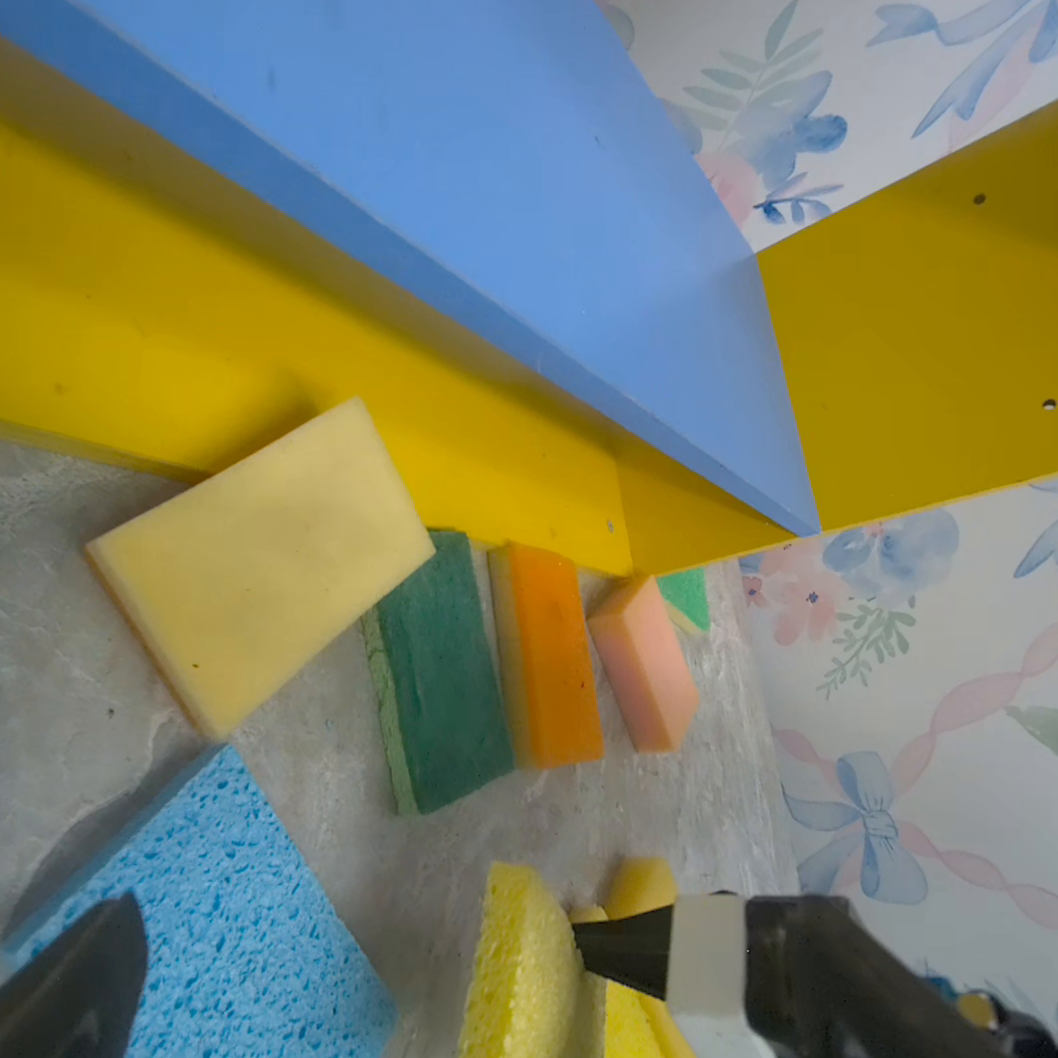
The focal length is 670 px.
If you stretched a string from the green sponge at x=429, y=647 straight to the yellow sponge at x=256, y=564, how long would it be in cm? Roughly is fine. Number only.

10

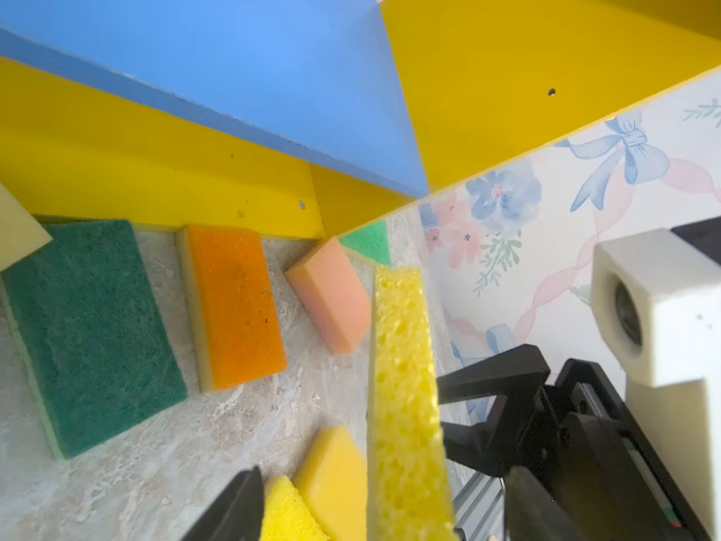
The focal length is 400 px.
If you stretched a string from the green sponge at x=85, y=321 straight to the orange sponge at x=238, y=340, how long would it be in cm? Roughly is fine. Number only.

10

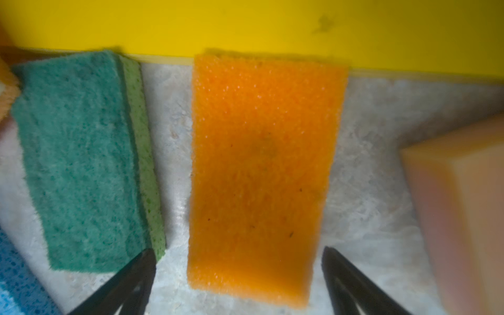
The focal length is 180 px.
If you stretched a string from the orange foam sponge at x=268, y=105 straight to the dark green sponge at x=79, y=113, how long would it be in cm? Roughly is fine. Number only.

10

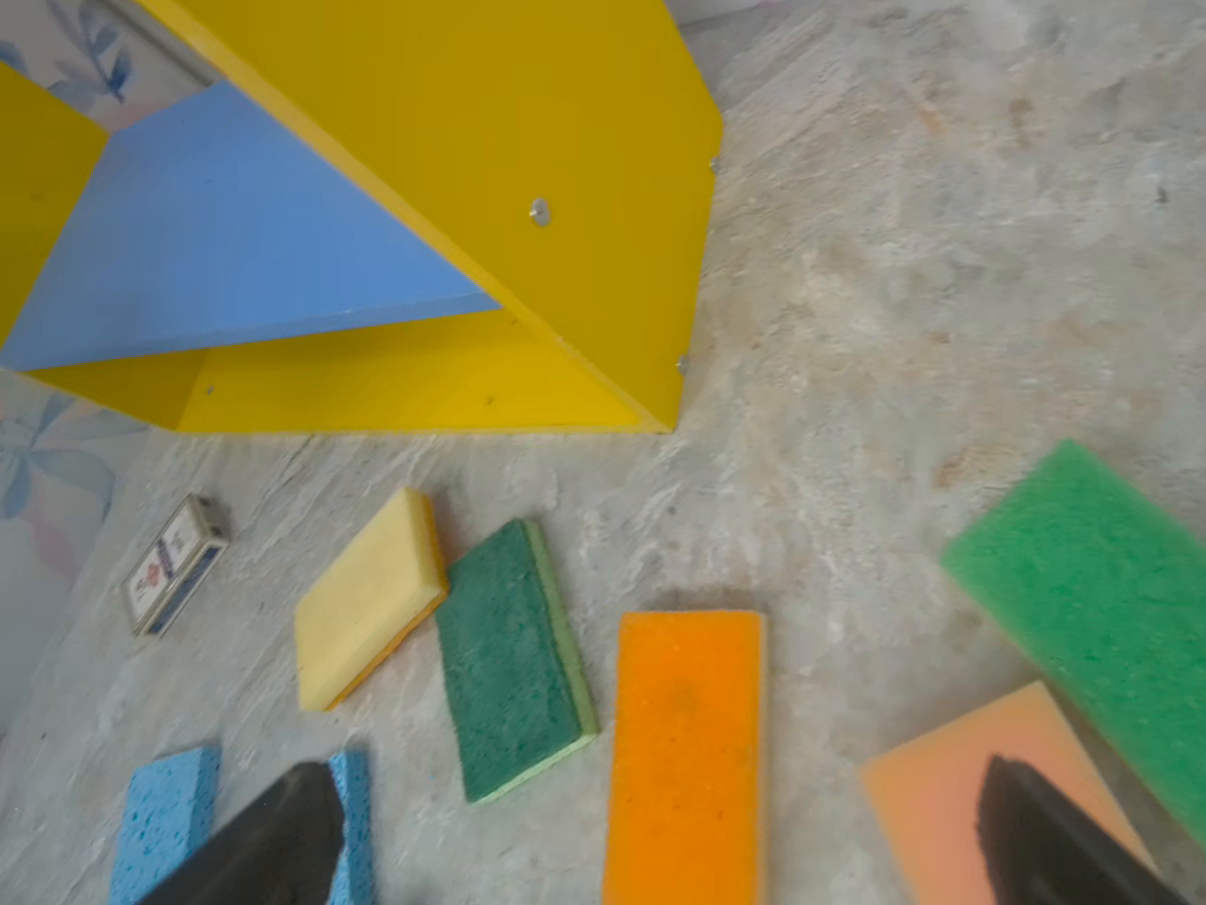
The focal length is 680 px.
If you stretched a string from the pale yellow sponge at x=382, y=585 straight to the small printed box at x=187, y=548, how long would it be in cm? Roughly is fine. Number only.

24

